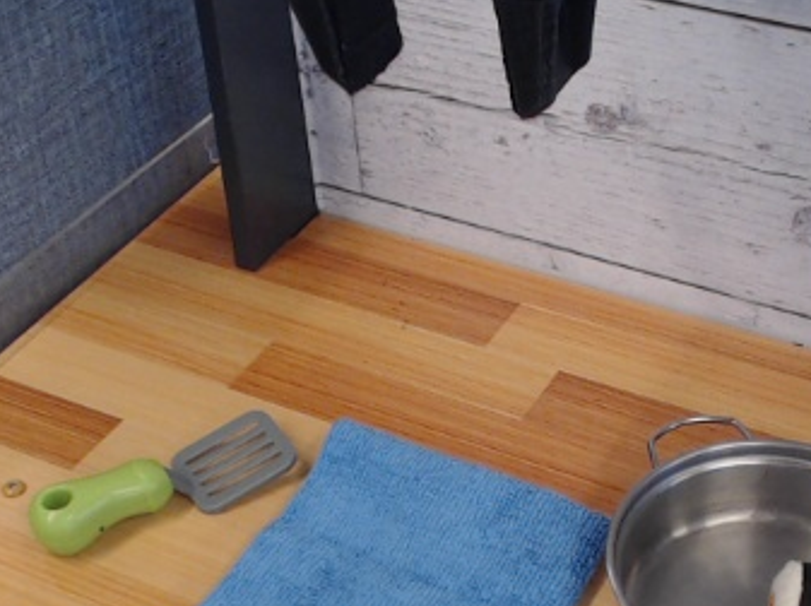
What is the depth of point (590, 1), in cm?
35.8
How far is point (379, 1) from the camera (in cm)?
38.7
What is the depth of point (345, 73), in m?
0.383
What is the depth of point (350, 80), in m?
0.385
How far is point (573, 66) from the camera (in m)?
0.372
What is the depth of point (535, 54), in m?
0.348
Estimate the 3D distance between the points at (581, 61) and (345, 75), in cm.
6.3
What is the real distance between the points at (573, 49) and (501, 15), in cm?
3.1
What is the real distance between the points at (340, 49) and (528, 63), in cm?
5.7
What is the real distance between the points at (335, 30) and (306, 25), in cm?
0.8
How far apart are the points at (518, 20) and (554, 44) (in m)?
0.010
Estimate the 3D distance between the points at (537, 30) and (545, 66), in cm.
1.0
